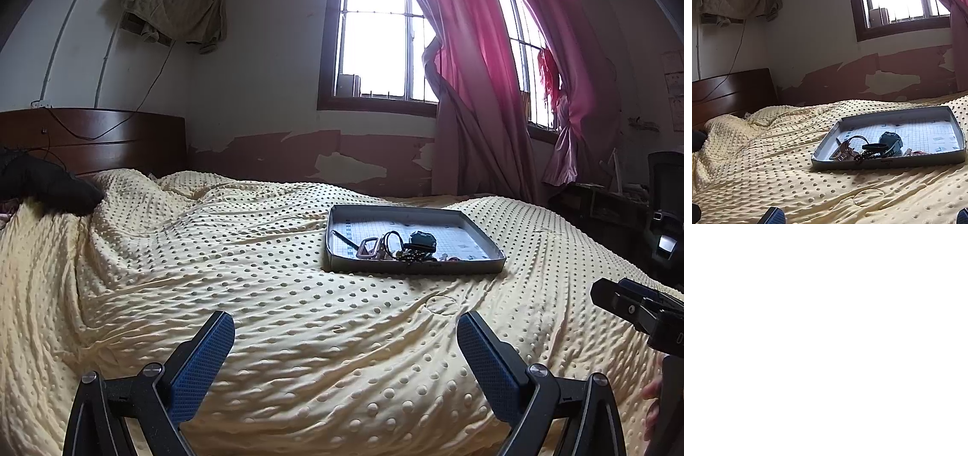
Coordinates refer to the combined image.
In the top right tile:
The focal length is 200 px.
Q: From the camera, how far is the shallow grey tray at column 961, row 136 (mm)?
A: Its depth is about 389 mm.
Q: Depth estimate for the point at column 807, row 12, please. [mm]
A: Somewhere near 1562 mm.
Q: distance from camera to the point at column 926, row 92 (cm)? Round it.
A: Maybe 121 cm.
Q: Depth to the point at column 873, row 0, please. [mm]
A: About 1378 mm.
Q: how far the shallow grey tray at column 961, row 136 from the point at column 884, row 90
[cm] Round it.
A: 100 cm or so.
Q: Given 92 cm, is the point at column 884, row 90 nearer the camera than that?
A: Nope
